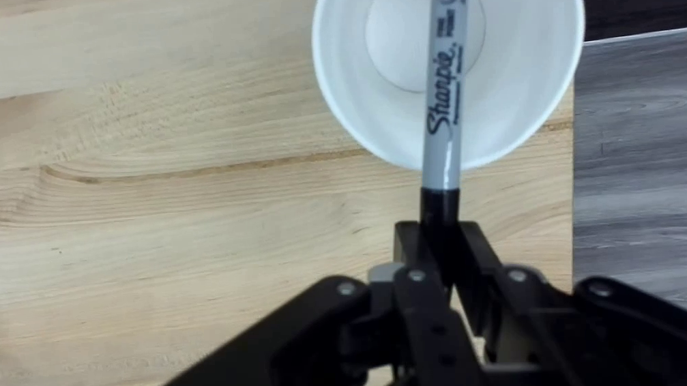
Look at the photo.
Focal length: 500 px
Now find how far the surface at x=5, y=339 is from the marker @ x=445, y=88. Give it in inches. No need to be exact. approx. 14 inches
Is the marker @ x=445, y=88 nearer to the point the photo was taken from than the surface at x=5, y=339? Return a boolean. true
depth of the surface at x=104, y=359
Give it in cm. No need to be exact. approx. 36 centimeters
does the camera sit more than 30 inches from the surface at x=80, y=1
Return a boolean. false
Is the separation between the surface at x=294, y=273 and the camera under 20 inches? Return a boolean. true
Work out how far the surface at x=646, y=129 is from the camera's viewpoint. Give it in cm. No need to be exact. approx. 111 centimeters
